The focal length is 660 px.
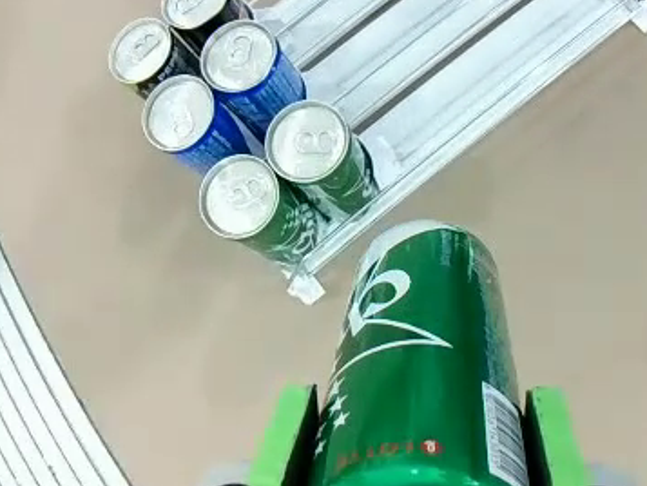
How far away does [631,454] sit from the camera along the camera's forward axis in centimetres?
43.9

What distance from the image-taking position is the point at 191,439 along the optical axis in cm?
52.6

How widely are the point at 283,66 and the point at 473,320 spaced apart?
0.305 m

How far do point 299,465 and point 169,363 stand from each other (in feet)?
1.442

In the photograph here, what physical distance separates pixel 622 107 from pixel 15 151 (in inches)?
22.59

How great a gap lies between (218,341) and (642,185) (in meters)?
0.365

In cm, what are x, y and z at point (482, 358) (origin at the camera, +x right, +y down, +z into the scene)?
(3.5, 2.6, 14.0)

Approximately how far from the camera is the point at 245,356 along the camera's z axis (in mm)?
525

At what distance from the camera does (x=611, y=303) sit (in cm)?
46.1

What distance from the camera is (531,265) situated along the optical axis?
48.0 cm

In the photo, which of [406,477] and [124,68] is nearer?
[406,477]

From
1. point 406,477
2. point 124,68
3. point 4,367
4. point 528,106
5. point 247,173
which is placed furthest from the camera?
point 4,367

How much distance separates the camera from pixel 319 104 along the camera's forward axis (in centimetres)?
39.4

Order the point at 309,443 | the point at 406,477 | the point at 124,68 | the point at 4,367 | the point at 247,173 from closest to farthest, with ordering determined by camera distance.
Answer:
the point at 406,477 → the point at 309,443 → the point at 247,173 → the point at 124,68 → the point at 4,367

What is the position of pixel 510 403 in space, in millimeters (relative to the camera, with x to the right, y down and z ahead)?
(39, 34, 132)

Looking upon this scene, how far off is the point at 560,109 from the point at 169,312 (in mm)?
366

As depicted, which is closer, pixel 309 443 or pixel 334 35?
pixel 309 443

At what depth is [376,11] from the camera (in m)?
0.539

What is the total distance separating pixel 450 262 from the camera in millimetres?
177

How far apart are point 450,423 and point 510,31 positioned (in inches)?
18.26

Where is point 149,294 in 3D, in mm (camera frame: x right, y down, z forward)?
(-152, 44, 555)

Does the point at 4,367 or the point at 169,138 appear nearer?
the point at 169,138

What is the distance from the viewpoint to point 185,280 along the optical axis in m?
0.548
